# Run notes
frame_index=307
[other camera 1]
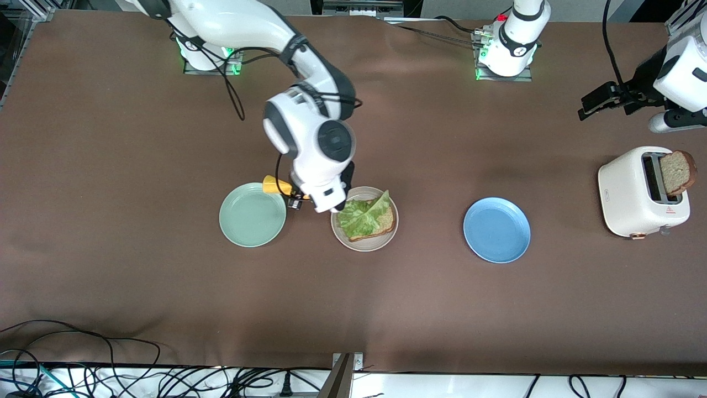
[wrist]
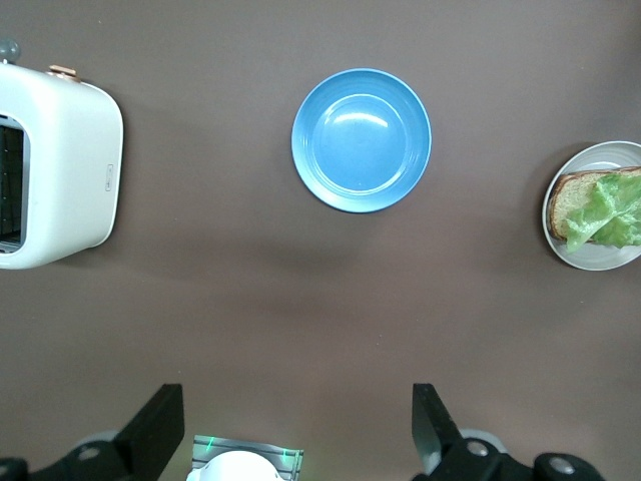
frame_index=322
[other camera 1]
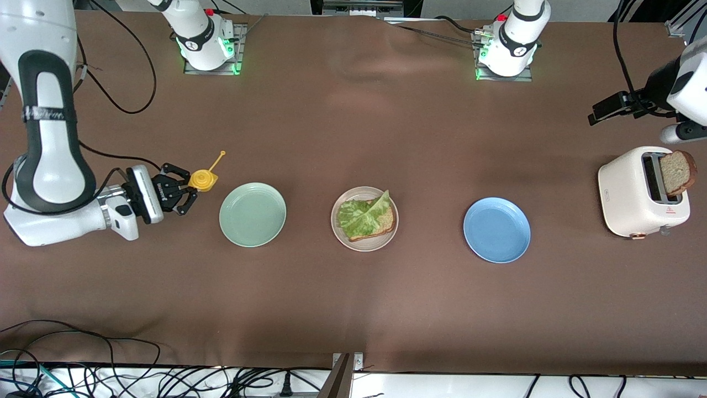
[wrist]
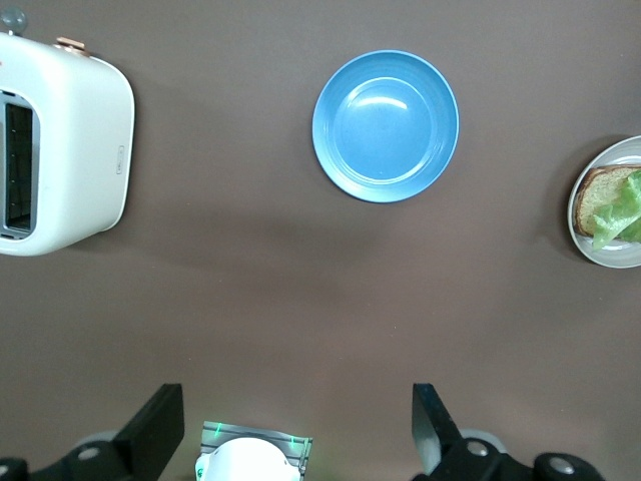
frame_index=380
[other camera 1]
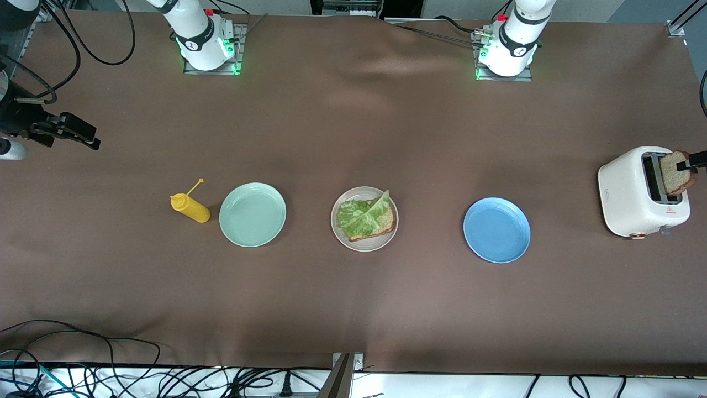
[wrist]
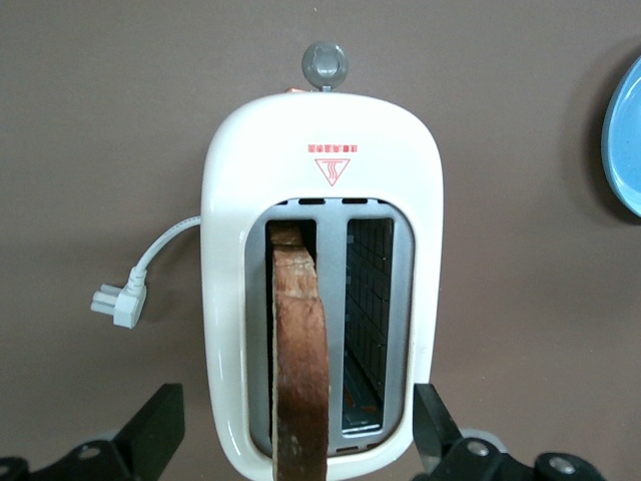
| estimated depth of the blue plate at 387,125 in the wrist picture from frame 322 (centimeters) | 54.3 |
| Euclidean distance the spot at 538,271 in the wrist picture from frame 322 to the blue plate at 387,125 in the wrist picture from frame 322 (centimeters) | 33.8 |
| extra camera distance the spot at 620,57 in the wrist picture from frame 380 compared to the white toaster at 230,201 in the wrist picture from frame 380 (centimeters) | 20.8 |
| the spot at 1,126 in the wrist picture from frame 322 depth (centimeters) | 38.5 |
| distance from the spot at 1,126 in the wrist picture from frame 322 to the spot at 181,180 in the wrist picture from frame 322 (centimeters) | 21.3 |
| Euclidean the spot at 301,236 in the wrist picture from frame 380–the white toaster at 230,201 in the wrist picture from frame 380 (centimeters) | 4.2 |
